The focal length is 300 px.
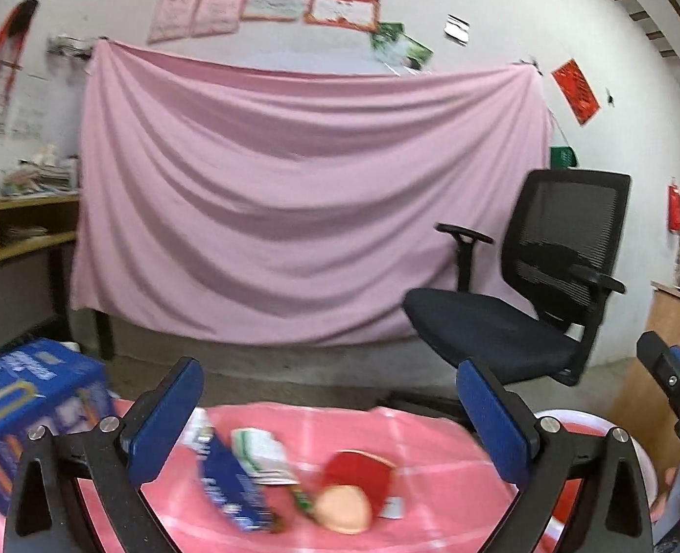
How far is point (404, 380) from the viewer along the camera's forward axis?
1.224 m

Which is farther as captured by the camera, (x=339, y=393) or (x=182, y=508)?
(x=339, y=393)

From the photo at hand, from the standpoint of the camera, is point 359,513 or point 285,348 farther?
point 285,348

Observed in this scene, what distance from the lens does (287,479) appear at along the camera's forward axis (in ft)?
0.730

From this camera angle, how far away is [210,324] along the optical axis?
96.5 cm

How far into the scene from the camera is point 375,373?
1204 millimetres

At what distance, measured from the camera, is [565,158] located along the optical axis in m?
0.908

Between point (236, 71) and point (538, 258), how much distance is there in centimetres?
118.1

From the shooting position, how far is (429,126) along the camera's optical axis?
0.953 metres

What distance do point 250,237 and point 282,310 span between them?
0.267m

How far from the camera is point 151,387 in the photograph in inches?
37.22

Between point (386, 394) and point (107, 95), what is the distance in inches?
63.76

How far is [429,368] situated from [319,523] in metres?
1.130

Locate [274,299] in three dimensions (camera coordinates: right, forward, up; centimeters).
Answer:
(-21.9, 98.6, -7.6)

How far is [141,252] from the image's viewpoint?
2.850ft

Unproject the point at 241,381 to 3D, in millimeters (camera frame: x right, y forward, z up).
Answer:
(-399, 1123, -430)

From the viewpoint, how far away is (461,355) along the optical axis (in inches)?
22.34

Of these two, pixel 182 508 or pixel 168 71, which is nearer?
pixel 182 508

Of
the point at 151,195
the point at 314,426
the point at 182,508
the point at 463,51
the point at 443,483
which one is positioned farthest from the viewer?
the point at 463,51

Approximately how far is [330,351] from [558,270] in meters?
0.883

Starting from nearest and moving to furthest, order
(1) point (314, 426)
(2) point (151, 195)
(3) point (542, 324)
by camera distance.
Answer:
1. (1) point (314, 426)
2. (3) point (542, 324)
3. (2) point (151, 195)

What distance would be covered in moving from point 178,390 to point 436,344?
0.651m

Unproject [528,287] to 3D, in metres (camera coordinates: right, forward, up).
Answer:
(0.639, 0.872, -0.038)
